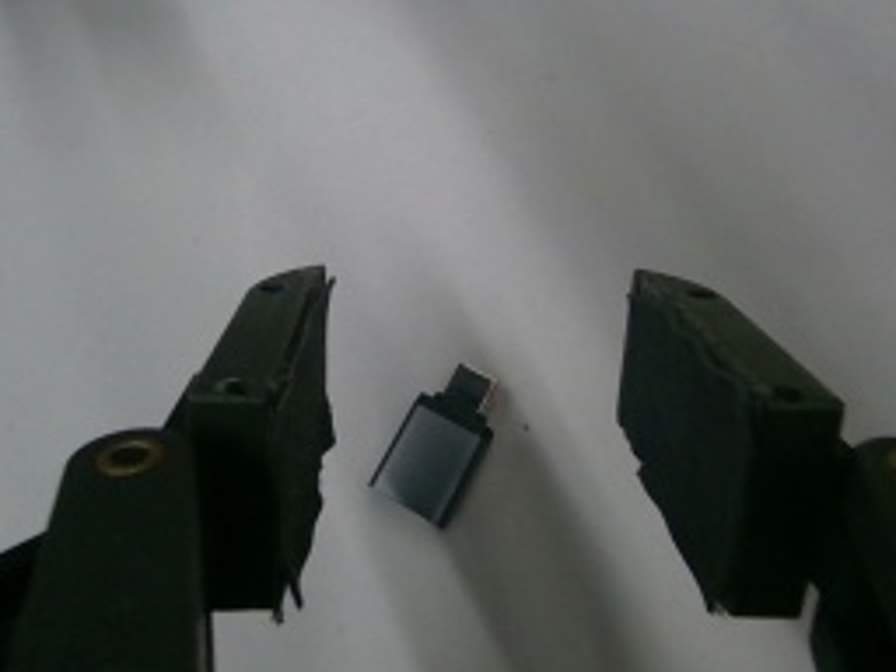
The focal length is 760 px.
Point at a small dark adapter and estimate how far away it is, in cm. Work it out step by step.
Location: (442, 442)
Endpoints: (407, 505), (478, 376)
Span in the image = √((478 - 407)² + (505 - 376)²) = 147 px
Physical span ≈ 2.5 cm
Depth = focal length × physical span / span in the image = 760 × 2.5 / 147 = 12.9 cm
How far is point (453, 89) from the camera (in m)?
0.163
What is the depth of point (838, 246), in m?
0.140
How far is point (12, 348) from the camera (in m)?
0.153
